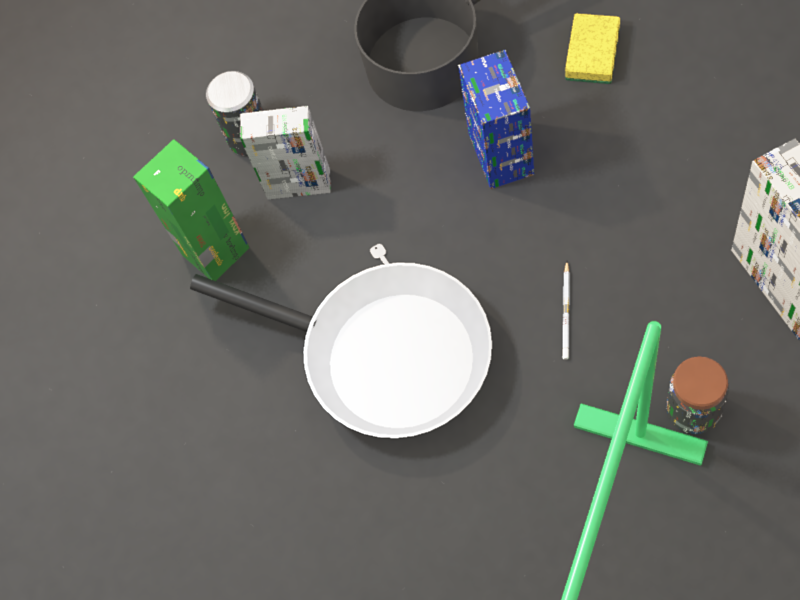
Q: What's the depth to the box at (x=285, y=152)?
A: About 1.66 metres.
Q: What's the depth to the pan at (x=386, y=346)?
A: About 1.65 metres.
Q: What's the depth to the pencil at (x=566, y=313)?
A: About 1.63 metres.
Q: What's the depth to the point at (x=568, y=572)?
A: About 1.50 metres.
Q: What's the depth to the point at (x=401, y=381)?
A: About 1.63 metres.
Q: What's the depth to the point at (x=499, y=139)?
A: About 1.63 metres.
